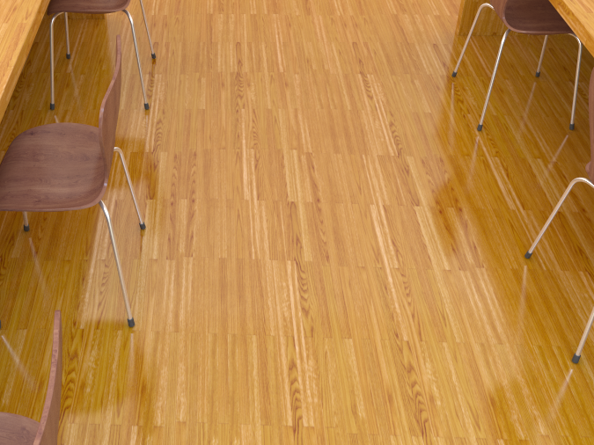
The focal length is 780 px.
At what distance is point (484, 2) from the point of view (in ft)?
11.5

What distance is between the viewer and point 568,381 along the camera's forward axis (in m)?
2.08

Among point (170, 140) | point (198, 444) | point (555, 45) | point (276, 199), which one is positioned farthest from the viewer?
point (555, 45)

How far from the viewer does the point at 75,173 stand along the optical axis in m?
2.05

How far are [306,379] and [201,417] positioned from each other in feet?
0.95

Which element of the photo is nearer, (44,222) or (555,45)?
(44,222)

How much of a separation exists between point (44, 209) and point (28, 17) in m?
0.69

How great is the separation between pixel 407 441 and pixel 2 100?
129cm

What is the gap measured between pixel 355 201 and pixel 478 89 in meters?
0.95

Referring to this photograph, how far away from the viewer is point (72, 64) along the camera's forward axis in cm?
323

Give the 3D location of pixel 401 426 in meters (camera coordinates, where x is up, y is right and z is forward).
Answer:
(-0.50, 0.26, 1.94)

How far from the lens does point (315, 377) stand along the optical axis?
204cm

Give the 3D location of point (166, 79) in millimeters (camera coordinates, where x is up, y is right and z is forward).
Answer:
(588, -535, 3172)

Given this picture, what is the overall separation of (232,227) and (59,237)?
0.54 metres

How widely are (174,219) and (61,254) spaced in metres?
0.37

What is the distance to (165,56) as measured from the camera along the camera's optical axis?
3318mm

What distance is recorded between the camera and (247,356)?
2085 millimetres

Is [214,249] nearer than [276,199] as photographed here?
Yes

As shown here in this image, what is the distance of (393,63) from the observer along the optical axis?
336cm

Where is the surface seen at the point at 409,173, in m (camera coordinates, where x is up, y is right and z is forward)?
(0.17, 0.39, 2.75)

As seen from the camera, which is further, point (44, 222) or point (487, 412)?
point (44, 222)

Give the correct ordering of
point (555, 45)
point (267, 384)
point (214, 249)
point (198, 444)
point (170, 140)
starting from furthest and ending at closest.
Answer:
1. point (555, 45)
2. point (170, 140)
3. point (214, 249)
4. point (267, 384)
5. point (198, 444)

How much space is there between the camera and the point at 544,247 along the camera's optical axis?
248 cm
